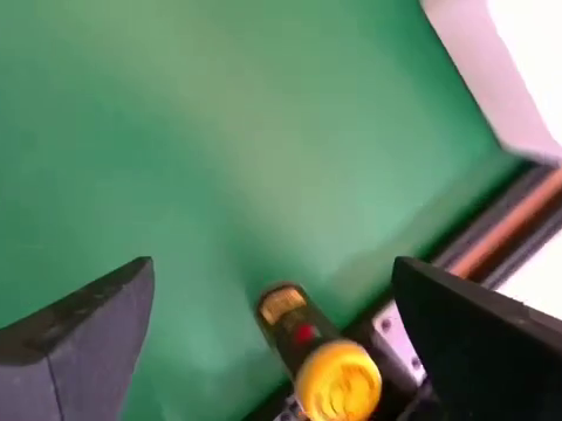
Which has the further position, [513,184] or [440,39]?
[513,184]

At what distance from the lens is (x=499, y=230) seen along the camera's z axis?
1.198 ft

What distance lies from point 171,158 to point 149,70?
6.3 centimetres

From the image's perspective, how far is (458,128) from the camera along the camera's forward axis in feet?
1.124

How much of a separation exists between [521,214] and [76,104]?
0.388m

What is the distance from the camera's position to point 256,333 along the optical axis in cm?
32.5

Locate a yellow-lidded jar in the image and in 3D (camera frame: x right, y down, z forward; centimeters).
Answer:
[321, 350], at (2.4, 8.6, 23.5)

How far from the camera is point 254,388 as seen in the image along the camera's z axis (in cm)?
33.5

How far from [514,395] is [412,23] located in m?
0.303

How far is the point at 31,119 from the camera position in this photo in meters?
0.239

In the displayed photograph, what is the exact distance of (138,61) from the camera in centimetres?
25.2

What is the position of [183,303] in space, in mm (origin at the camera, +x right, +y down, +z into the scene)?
(-79, 75, 299)

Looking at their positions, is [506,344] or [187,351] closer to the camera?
[506,344]

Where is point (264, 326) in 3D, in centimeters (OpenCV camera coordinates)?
(-1.5, 9.5, 30.9)

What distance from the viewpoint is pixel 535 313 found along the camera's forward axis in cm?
7.4

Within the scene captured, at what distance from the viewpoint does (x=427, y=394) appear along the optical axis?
0.273 metres

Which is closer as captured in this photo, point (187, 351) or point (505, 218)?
point (187, 351)

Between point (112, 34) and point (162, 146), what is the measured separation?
81 millimetres
